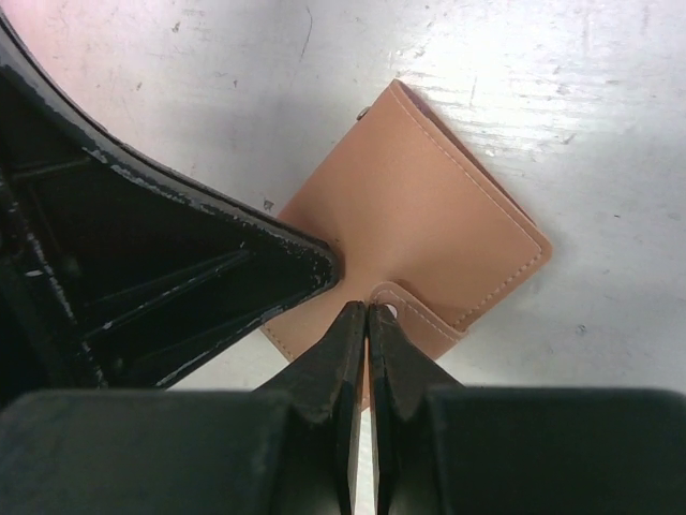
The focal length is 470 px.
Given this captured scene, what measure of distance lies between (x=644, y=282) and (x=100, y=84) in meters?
0.25

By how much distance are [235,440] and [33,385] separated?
102 millimetres

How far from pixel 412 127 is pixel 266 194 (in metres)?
0.08

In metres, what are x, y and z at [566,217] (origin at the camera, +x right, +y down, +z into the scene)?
(0.075, -0.013, 0.151)

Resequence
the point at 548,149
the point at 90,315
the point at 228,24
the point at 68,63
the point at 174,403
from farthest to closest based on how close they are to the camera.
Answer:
the point at 68,63 → the point at 228,24 → the point at 548,149 → the point at 90,315 → the point at 174,403

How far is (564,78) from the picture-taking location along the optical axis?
0.14m

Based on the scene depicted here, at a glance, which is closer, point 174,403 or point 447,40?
point 174,403

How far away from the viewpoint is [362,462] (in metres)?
0.10

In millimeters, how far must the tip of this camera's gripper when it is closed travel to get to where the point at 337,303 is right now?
25

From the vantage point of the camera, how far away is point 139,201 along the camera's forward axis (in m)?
0.12

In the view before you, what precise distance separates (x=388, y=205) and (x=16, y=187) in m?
0.10

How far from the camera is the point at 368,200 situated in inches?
6.28

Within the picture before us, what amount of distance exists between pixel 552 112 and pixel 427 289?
71mm

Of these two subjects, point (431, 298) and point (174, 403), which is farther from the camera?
point (431, 298)

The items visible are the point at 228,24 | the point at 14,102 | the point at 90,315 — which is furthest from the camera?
the point at 228,24

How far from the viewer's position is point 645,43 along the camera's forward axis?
13.2 cm

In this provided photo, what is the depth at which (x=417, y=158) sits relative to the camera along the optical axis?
0.498ft

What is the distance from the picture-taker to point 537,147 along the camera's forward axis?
15.0 cm

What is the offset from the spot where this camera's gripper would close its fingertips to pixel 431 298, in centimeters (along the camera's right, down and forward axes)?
(2.4, -0.4, 1.2)

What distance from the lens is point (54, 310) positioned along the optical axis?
0.362 feet

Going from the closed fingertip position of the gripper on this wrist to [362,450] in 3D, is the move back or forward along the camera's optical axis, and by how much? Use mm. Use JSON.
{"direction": "back", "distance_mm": 49}

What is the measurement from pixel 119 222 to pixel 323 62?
10.1cm

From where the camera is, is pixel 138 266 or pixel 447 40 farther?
pixel 447 40

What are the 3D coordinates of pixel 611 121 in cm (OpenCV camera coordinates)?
(8.4, -4.3, 13.9)

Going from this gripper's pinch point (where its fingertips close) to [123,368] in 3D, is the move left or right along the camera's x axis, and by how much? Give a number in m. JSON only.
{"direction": "left", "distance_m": 0.066}

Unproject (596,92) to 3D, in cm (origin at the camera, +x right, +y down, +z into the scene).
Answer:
(8.0, -5.2, 14.0)

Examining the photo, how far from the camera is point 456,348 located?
0.18 metres
